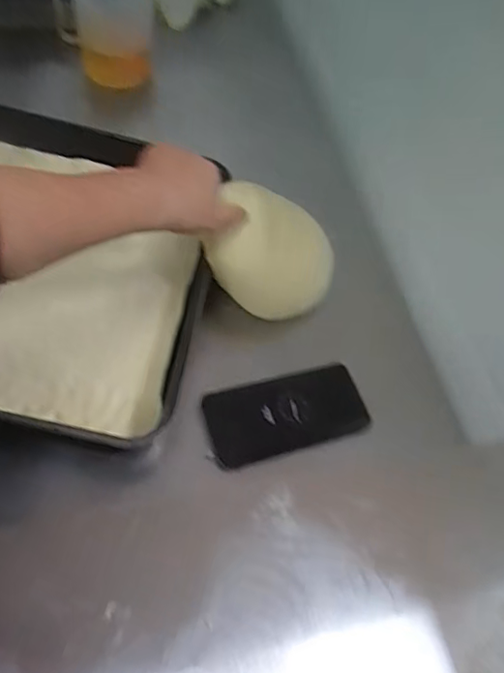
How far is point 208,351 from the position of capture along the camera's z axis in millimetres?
651

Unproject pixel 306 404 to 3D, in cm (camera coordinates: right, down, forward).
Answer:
(5.6, 7.0, 59.2)

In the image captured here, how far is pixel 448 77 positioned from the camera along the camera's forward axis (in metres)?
0.972

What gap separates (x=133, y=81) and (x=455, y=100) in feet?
1.856

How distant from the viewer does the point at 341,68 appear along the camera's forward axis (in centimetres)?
118.5

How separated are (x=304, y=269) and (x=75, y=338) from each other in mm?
248

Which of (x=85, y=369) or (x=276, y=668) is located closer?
(x=276, y=668)

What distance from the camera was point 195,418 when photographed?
0.569 m

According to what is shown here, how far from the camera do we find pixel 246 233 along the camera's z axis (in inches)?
23.31

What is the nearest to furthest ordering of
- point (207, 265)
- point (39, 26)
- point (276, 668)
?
point (276, 668)
point (207, 265)
point (39, 26)

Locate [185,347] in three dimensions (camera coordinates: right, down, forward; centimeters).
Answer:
(-7.0, 1.1, 59.8)

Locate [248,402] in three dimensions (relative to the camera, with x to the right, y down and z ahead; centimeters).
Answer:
(-0.4, 6.7, 58.2)

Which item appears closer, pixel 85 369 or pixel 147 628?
pixel 147 628

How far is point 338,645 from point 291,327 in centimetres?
35.8

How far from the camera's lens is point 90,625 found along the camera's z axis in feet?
1.154

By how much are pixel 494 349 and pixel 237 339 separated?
389mm

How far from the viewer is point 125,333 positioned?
0.591 m

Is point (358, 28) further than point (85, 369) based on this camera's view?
Yes

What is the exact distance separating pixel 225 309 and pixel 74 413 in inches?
8.09

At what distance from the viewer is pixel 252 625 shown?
1.197 ft

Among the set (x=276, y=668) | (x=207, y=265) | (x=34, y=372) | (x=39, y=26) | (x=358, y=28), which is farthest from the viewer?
(x=358, y=28)

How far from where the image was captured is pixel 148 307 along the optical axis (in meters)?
0.620

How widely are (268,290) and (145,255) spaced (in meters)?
0.151
